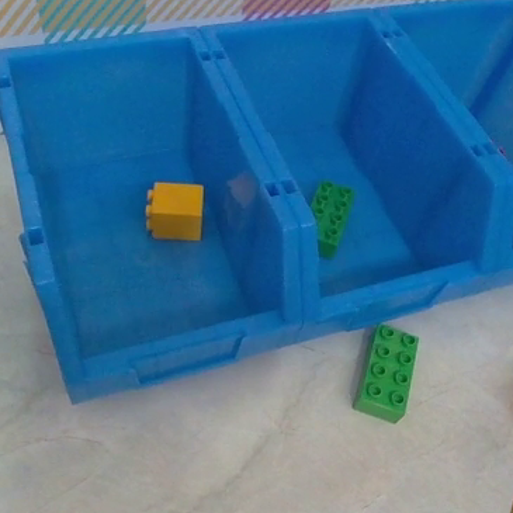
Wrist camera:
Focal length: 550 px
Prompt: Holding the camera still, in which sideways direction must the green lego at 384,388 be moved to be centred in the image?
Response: left

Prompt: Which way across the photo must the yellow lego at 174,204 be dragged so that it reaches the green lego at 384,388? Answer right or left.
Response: right

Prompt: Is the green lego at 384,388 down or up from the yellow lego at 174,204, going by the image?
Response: down

